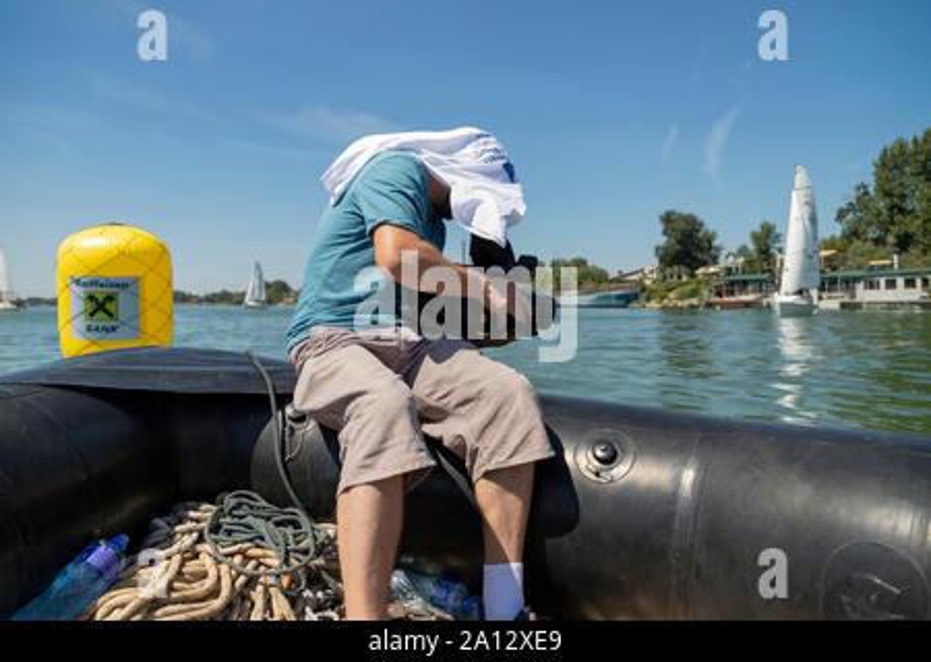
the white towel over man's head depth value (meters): 1.64
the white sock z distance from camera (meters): 1.35
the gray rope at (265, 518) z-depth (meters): 1.66
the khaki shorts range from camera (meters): 1.40
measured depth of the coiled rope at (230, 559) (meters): 1.51
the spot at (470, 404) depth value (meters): 1.46
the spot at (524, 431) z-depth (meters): 1.39
